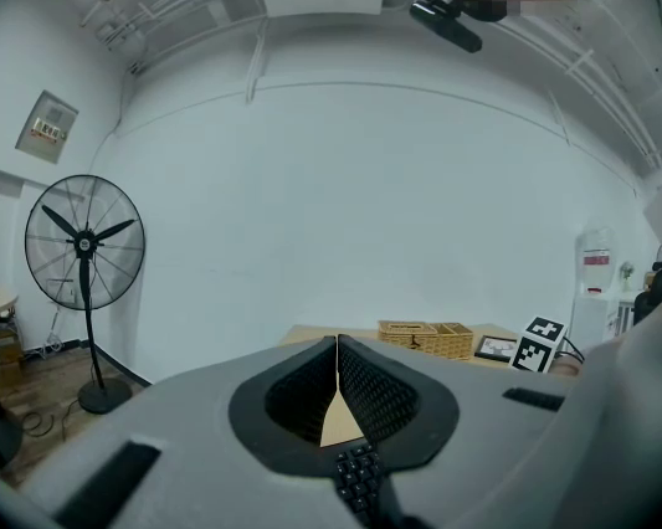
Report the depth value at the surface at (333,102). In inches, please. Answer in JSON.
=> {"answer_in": 32.4}
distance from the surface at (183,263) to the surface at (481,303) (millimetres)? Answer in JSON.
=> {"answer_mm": 1573}
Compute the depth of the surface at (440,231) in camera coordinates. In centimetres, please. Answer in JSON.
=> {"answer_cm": 80.9}
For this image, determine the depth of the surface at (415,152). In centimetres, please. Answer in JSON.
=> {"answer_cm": 80.9}
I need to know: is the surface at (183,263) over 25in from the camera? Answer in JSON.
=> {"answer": true}
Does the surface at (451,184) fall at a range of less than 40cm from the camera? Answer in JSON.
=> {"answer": false}
